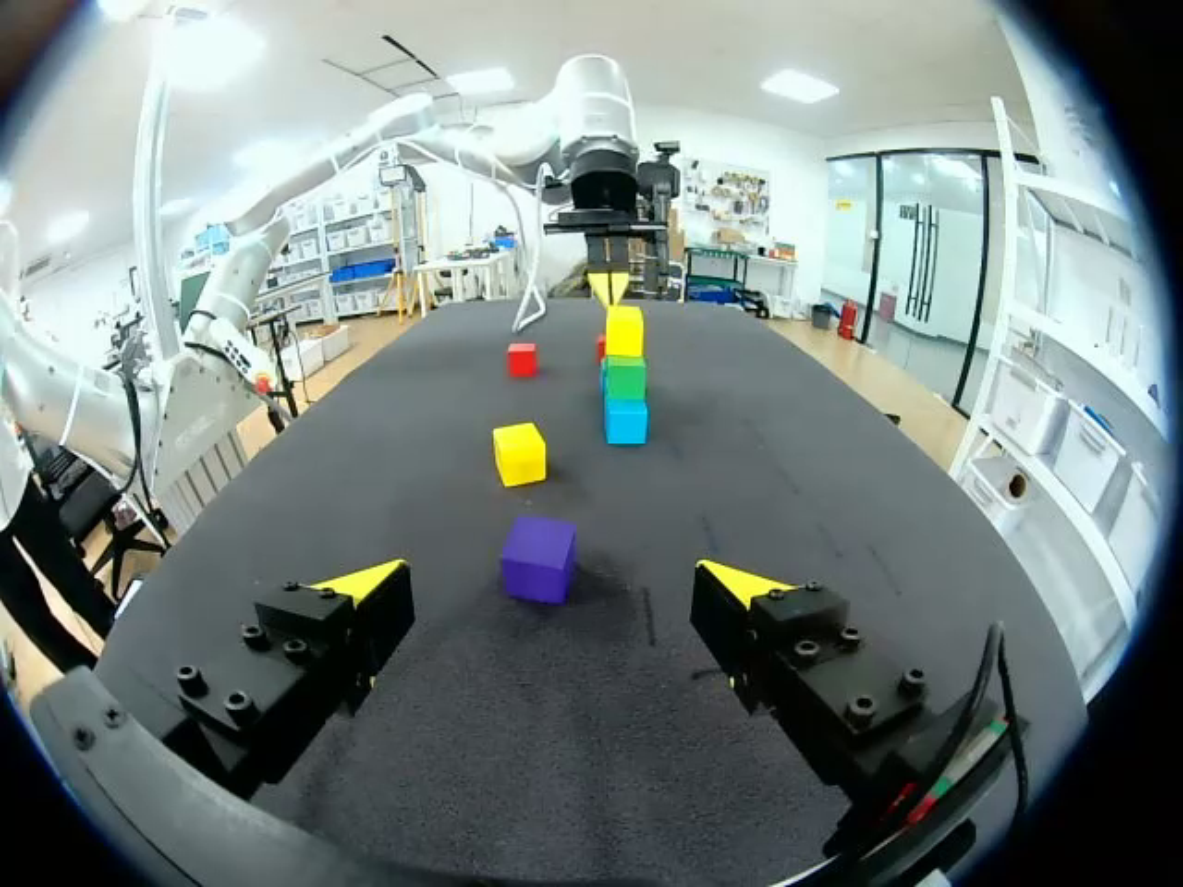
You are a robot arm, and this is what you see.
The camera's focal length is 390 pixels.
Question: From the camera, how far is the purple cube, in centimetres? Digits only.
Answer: 16.7

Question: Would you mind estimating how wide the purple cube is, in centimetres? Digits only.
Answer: 3.2

